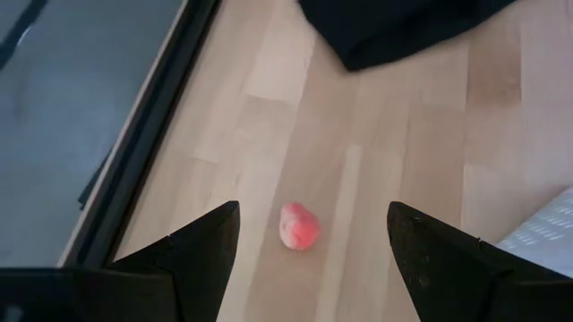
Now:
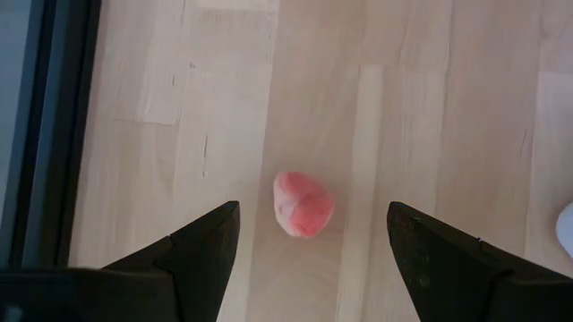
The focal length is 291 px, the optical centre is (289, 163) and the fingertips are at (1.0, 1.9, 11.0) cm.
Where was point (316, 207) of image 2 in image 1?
[310, 226]
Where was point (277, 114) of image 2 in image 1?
[289, 166]
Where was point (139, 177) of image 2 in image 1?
[185, 195]
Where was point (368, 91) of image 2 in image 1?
[351, 161]
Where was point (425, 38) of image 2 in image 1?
[391, 132]
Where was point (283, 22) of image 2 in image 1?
[301, 111]
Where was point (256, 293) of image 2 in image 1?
[255, 294]
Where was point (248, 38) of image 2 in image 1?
[276, 117]
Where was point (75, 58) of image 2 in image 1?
[164, 113]
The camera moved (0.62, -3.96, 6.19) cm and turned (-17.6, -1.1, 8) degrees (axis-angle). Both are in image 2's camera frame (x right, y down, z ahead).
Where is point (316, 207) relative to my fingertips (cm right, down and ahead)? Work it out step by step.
Match in image 1: (310, 226)
Lens distortion: small
Corrected for the turn = (310, 226) rotated by (17.6, 1.1, -8) degrees = (317, 132)
Shift in y = 132 - 207 = -75 px
Pixels from centre = 132 - 163 = -31 px
Depth = (focal length * move down - pixels from centre * move ahead) / shift = (291 * (-3.96) - (-31) * 6.19) / (-75) = (-1152.36 - (-191.89)) / (-75) = -960.47 / (-75) = 12.8 cm
Right of the camera = (x - centre x) * depth / focal length = (316 - 289) * 12.8 / 291 = 1.2 cm
Down from the camera = (y - centre y) * depth / focal length = (207 - 163) * 12.8 / 291 = 1.9 cm
Offset = (right, down, depth) - fingertips = (1.2, 1.9, 12.8) - (1.0, 1.9, 11.0) = (0.2, 0.0, 1.8) cm
If I closed now, would that point be between the fingertips? no
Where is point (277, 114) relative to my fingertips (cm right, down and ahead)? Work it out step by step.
Match in image 1: (289, 166)
Lens distortion: small
Corrected for the turn = (289, 166) rotated by (17.6, 1.1, -8) degrees = (289, 74)
Shift in y = 74 - 114 = -40 px
Pixels from centre = 74 - 163 = -89 px
Depth = (focal length * move down - pixels from centre * move ahead) / shift = (291 * (-3.96) - (-89) * 6.19) / (-40) = (-1152.36 - (-550.91)) / (-40) = -601.45 / (-40) = 15.0 cm
Right of the camera = (x - centre x) * depth / focal length = (277 - 289) * 15.0 / 291 = -0.6 cm
Down from the camera = (y - centre y) * depth / focal length = (114 - 163) * 15.0 / 291 = -2.5 cm
Offset = (right, down, depth) - fingertips = (-0.6, -2.5, 15.0) - (1.0, 1.9, 11.0) = (-1.6, -4.4, 4.0) cm
If I closed now, would that point be between the fingertips? no
